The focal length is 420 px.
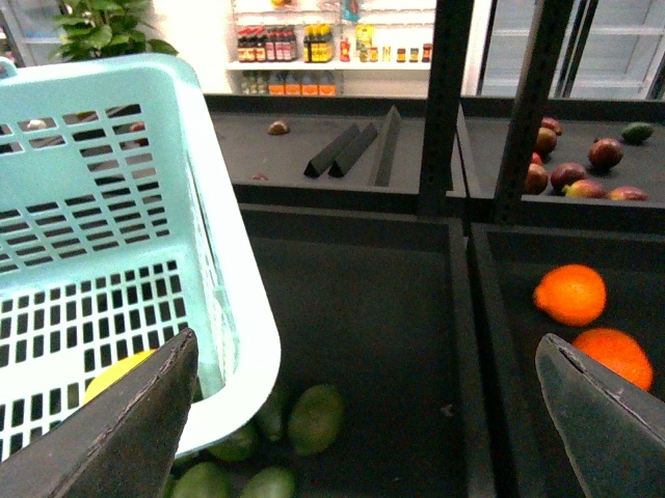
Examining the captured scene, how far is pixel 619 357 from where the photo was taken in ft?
1.667

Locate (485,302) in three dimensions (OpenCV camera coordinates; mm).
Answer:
(226, 72, 610)

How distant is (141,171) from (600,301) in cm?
65.2

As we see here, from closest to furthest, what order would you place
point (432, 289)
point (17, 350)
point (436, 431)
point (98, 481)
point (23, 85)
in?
1. point (98, 481)
2. point (23, 85)
3. point (17, 350)
4. point (436, 431)
5. point (432, 289)

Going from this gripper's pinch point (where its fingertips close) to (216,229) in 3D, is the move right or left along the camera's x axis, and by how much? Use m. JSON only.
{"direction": "left", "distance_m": 0.069}

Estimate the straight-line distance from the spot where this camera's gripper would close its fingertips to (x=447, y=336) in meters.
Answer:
0.567

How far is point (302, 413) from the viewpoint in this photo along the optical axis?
18.03 inches

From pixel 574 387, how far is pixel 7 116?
0.370 metres

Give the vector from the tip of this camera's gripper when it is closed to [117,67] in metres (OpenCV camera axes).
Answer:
(-0.164, -0.158, 0.198)

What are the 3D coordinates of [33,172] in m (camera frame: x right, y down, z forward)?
(-0.238, -0.065, 0.326)

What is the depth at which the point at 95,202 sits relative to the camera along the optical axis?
36.5 centimetres

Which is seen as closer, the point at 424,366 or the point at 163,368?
the point at 163,368

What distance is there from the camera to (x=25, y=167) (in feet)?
1.050

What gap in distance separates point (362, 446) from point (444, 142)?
497 mm

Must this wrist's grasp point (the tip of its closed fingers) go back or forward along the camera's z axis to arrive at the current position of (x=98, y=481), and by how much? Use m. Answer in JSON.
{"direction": "back", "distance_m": 0.036}

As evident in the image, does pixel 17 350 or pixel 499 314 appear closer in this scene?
pixel 17 350

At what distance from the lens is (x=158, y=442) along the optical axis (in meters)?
0.081

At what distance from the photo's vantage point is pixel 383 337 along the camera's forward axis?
62.0 centimetres

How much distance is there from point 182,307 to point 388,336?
1.075 ft

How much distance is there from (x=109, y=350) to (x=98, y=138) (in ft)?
0.604

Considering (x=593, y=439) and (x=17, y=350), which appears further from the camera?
(x=17, y=350)

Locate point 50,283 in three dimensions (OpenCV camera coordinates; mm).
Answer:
(-275, 29, 400)

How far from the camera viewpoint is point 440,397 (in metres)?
0.541

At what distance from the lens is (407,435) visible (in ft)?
1.624

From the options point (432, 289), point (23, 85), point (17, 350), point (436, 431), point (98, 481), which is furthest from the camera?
point (432, 289)

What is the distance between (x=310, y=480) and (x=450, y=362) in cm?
25.8

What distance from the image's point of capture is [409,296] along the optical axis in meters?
0.707
